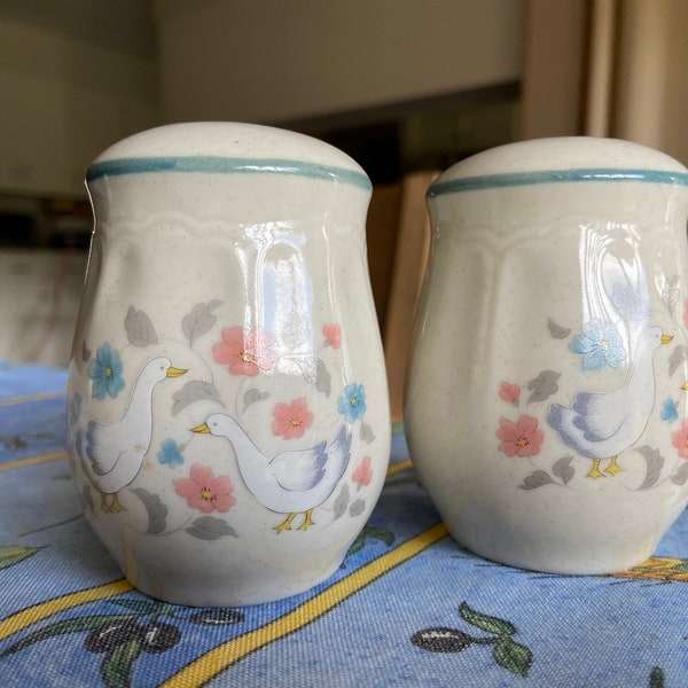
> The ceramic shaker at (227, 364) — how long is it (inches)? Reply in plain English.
The span of the ceramic shaker at (227, 364) along its longest direction is 3.5 in.
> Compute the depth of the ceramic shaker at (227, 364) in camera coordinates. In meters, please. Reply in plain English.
The estimated depth of the ceramic shaker at (227, 364) from the camera is 0.189 m.
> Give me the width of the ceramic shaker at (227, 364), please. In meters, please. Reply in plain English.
Side to side, the width of the ceramic shaker at (227, 364) is about 0.057 m.
